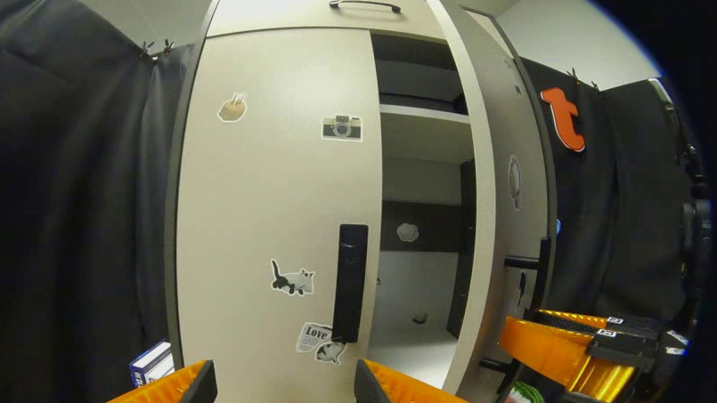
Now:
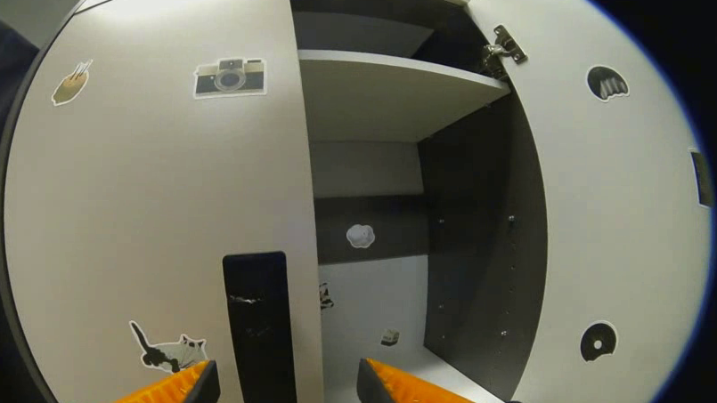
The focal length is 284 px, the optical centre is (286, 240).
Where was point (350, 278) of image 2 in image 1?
[397, 263]
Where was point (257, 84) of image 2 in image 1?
[357, 135]
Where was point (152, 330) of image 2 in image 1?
[284, 266]
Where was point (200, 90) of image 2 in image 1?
[325, 133]
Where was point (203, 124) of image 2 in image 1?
[327, 155]
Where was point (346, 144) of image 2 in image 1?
[406, 161]
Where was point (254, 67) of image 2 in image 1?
[355, 122]
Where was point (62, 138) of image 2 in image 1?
[229, 146]
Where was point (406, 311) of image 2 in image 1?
[436, 297]
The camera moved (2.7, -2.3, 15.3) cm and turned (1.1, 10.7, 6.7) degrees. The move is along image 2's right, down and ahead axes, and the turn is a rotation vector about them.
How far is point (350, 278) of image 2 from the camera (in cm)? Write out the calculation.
Same point in image 1: (397, 263)
Lens distortion: small
With the camera's turn undone = (397, 263) rotated by (-1.1, -10.7, -6.7) degrees = (342, 258)
Shift in y = 258 - 278 = -20 px
Pixels from centre = 258 - 240 = 18 px
Depth = (focal length * move down - pixels from centre * move ahead) / shift = (284 * (-2.3) - 18 * 15.3) / (-20) = (-653.2 - 275.4) / (-20) = -928.6 / (-20) = 46.4 cm
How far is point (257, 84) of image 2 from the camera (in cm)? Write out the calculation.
Same point in image 1: (357, 135)
Lens distortion: too large to triangulate
Estimated depth ≈ 15.4 cm
